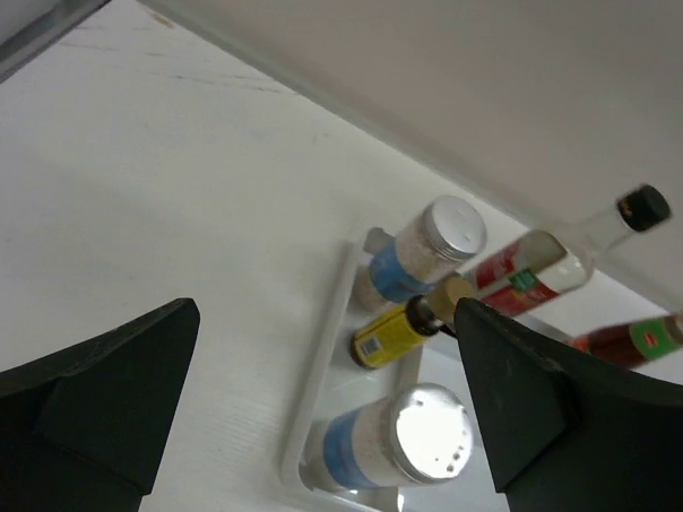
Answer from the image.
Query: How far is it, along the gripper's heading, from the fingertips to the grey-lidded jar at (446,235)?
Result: 6.2 inches
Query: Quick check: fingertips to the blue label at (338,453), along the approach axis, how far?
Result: 0.6 inches
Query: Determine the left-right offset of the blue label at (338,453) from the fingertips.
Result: right by 0.2 inches
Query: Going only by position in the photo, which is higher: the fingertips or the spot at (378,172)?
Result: the spot at (378,172)
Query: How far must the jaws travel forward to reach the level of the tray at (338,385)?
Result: 3.6 inches
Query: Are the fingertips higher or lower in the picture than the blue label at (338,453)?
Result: higher
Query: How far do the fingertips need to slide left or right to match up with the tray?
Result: right by 0.2 inches
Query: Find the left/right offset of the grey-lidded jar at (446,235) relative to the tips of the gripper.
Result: right by 3.6 inches
